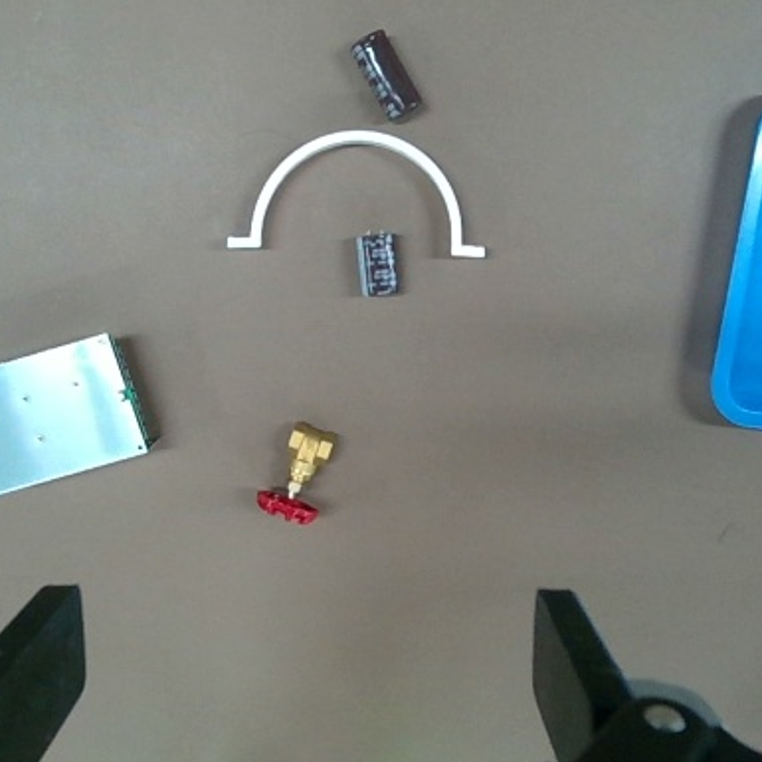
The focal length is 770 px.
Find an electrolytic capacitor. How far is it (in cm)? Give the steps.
Pixel: (375, 54)
Opposite edges: (366, 38), (409, 116)
Size in pixels = √((409 − 366)² + (116 − 38)²) = 89 px
Actual size ≈ 6.4 cm
Distance from the camera = focal length × actual size ÷ size in pixels = 770 × 6.4 ÷ 89 = 55.4 cm
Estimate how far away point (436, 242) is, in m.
0.613
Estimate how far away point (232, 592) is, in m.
0.658
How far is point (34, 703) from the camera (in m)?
0.129
